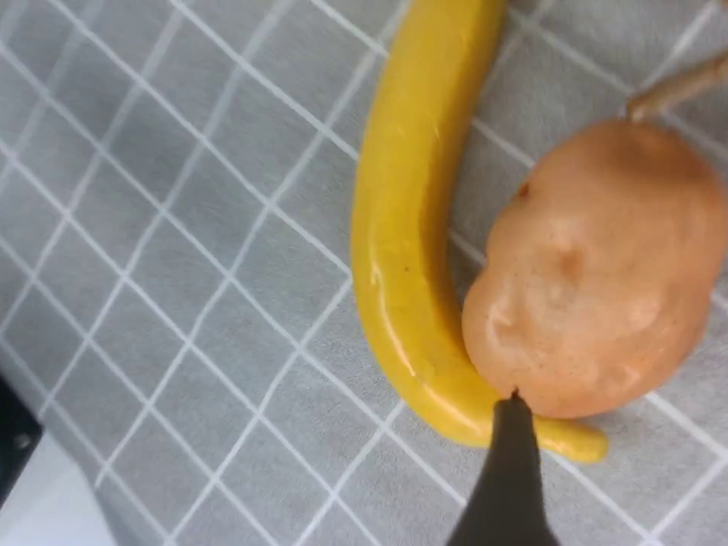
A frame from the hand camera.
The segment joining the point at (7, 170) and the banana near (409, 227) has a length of 261mm.
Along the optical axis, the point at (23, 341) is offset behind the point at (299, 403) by 87mm.
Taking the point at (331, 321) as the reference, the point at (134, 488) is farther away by 52mm.
